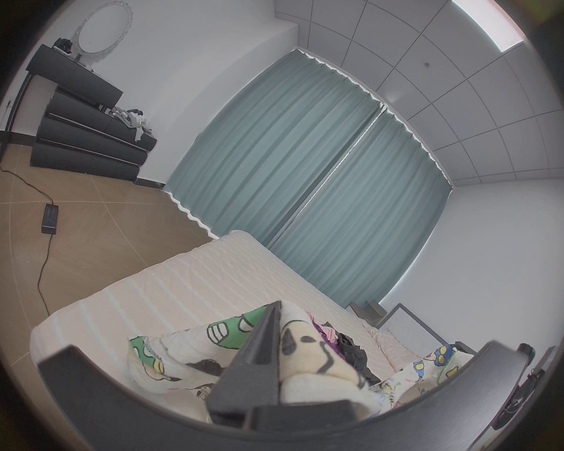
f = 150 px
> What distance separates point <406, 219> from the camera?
Roughly 1.676 metres.
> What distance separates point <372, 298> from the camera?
Roughly 1.823 metres.
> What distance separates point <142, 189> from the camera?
Roughly 1.332 metres.
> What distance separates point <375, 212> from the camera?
Roughly 1.686 metres.
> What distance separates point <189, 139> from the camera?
Roughly 1.554 metres.
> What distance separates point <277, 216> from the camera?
Roughly 1.736 metres.
